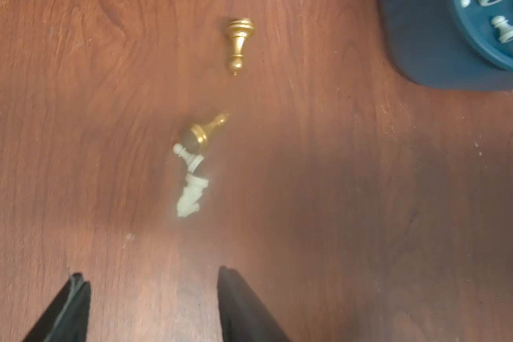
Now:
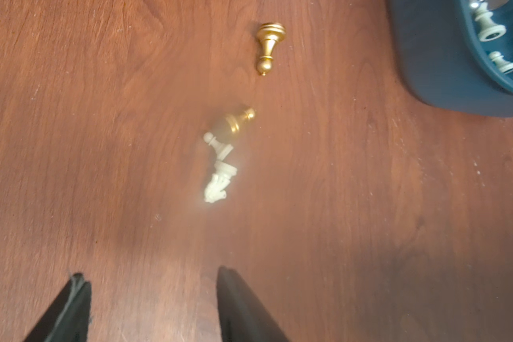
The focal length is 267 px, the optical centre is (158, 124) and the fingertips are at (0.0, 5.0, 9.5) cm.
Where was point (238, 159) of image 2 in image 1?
[211, 167]
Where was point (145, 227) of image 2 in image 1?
[117, 248]
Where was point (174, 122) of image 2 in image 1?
[142, 135]
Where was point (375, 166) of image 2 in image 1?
[362, 159]
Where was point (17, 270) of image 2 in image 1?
out of view
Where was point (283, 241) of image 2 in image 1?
[263, 249]
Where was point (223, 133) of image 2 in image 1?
[192, 143]
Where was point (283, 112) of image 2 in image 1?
[259, 111]
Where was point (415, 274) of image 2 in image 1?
[408, 270]
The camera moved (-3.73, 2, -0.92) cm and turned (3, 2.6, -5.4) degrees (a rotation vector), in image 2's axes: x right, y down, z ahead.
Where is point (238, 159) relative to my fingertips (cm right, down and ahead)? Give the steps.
Match in image 1: (211, 167)
Lens distortion: small
With the camera's turn undone = (211, 167) rotated by (-3, -2.6, 5.4) degrees = (194, 185)
Shift in x = 194 - 238 = -44 px
Pixels from centre = 194 - 158 = 36 px
Depth = (focal length * move right - pixels from centre * move ahead) / shift = (267 * (-3.73) - 36 * (-0.92)) / (-44) = (-995.91 - (-33.12)) / (-44) = -962.79 / (-44) = 21.9 cm
Right of the camera ~ 6.6 cm
Down from the camera ~ 2.7 cm
From the fingertips = (right, down, depth) - fingertips = (6.6, 2.7, 21.9) - (0.0, 5.0, 9.5) = (6.6, -2.3, 12.4) cm
Would the fingertips close on that exact spot? no
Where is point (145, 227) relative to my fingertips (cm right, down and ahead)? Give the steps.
Match in image 1: (117, 248)
Lens distortion: small
With the camera's turn undone = (117, 248) rotated by (-3, -2.6, 5.4) degrees = (91, 261)
Shift in x = 91 - 145 = -54 px
Pixels from centre = 91 - 158 = -67 px
Depth = (focal length * move right - pixels from centre * move ahead) / shift = (267 * (-3.73) - (-67) * (-0.92)) / (-54) = (-995.91 - 61.64) / (-54) = -1057.55 / (-54) = 19.6 cm
Right of the camera ~ -1.0 cm
Down from the camera ~ 7.1 cm
From the fingertips = (right, down, depth) - fingertips = (-1.0, 7.1, 19.6) - (0.0, 5.0, 9.5) = (-1.0, 2.1, 10.1) cm
Would the fingertips close on that exact spot? no
